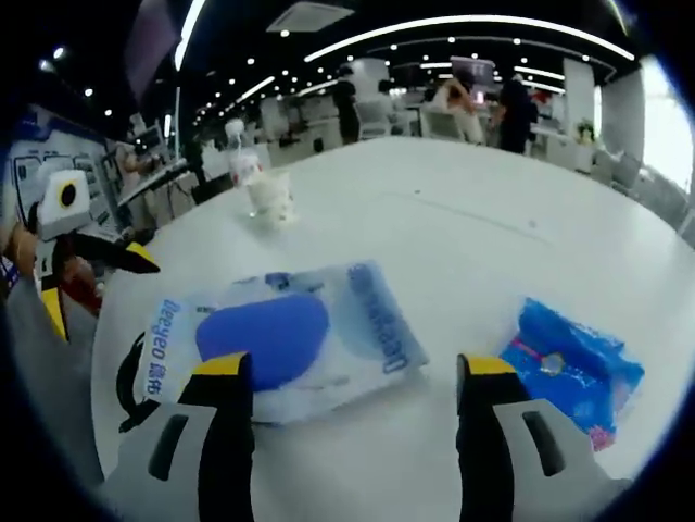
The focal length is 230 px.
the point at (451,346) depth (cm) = 15
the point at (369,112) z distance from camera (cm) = 240
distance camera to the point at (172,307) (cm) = 16
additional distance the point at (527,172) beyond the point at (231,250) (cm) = 14
